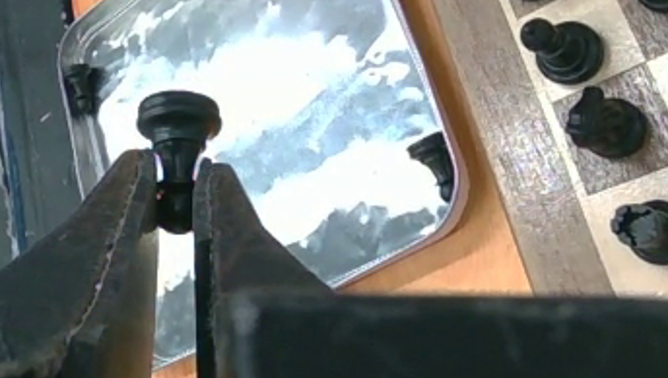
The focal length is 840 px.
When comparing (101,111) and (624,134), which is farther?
(101,111)

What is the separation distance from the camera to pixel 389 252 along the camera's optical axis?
31.8 centimetres

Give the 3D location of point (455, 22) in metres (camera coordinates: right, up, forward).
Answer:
(0.041, 0.058, 0.291)

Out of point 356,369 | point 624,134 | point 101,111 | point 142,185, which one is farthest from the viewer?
point 101,111

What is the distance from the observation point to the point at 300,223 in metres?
0.342

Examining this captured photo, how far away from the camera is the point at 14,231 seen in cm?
45.0

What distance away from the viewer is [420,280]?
0.305 metres

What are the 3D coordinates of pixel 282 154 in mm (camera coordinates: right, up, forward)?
(-22, 15, 351)

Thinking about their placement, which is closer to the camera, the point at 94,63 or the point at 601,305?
the point at 601,305

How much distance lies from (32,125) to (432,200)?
10.19 inches

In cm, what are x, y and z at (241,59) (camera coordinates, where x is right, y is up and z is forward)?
(-4.2, 5.8, 36.9)

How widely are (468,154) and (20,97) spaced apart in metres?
0.286

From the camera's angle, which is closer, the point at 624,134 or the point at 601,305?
the point at 601,305

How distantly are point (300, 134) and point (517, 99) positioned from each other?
101mm

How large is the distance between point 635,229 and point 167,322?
0.215 m

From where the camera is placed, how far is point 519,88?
276 millimetres

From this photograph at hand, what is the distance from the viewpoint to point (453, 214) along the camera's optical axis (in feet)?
0.978

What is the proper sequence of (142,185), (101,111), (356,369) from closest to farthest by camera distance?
(356,369), (142,185), (101,111)

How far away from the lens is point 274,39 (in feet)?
1.180

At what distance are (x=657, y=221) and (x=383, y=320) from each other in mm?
217

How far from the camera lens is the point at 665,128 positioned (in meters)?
0.251

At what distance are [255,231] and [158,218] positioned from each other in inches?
1.59

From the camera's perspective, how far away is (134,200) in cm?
12.3
